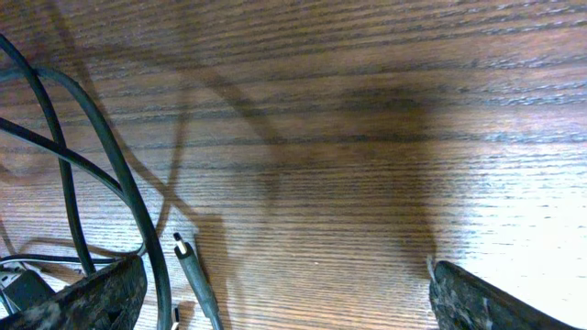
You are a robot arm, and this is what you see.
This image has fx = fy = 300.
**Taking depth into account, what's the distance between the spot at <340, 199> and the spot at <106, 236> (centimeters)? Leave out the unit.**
11.4

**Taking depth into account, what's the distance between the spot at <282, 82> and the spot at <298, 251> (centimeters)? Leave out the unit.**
6.2

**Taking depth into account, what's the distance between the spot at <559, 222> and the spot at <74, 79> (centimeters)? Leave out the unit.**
17.7

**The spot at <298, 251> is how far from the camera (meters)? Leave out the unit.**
0.113

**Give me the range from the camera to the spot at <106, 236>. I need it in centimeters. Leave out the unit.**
14.1

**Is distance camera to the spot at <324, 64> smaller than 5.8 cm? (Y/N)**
N

